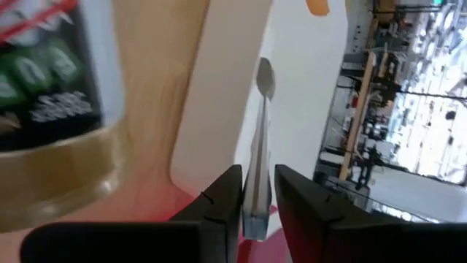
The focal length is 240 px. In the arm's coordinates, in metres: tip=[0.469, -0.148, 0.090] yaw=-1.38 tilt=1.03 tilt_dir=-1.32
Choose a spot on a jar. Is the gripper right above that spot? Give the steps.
Jar: pixel (63, 152)
Where the gripper would land: (138, 140)
Error right in the picture ≈ -0.065 m
Error up in the picture ≈ 0.027 m (as if seen from straight overhead; perspective puts the point's pixel below the landing spot)
Picture right, in the arm's axes = (cos(yaw), sin(yaw)) = (cos(-1.38), sin(-1.38)) = (0.190, -0.982)
Picture up, in the arm's axes = (-sin(yaw), cos(yaw)) = (0.982, 0.190)
Move = error right × picture right + error up × picture up = -0.065 × (0.190, -0.982) + 0.027 × (0.982, 0.190) = (0.014, 0.069) m
Target = tip + move = (0.469, -0.148) + (0.014, 0.069) = (0.483, -0.079) m
Length of the move = √(0.014² + 0.069²) = 0.070 m
Lined up (within 0.02 m)? 0.070 ≥ 0.02, so no
